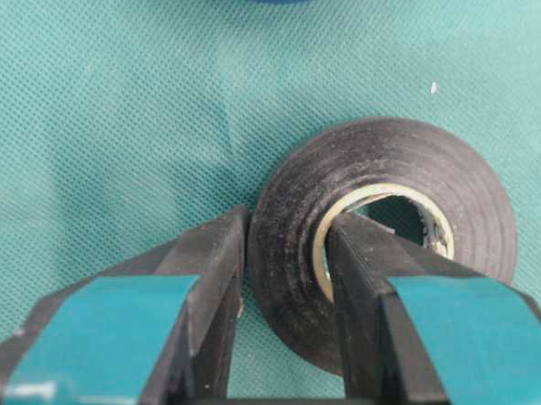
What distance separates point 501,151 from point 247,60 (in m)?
0.08

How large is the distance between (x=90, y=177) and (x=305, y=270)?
0.07 m

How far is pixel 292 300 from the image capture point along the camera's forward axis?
0.473ft

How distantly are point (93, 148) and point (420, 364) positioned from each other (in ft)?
0.38

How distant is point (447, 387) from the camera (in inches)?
2.65

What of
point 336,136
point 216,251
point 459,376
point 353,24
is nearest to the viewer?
point 459,376

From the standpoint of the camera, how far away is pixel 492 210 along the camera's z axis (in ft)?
0.47

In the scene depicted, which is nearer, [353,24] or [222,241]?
[222,241]

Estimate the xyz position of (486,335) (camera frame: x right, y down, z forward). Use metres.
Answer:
(0.028, 0.017, 0.076)

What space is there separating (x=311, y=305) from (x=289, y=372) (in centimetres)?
3.9

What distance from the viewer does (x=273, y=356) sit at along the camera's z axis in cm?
17.3

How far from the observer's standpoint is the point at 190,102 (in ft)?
0.53

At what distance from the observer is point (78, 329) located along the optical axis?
78 mm

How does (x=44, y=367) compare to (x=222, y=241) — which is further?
(x=222, y=241)

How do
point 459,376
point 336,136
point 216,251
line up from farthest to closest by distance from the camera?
point 336,136, point 216,251, point 459,376

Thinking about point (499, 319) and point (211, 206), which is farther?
point (211, 206)

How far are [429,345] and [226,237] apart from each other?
0.06m

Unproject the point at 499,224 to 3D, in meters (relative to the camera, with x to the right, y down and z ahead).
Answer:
(0.056, 0.005, 0.144)

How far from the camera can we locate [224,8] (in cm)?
15.9

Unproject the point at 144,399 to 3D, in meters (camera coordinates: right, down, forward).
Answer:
(-0.014, 0.022, 0.065)

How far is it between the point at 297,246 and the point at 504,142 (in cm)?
7.5

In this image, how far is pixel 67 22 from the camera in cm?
15.5

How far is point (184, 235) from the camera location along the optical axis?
4.95 inches
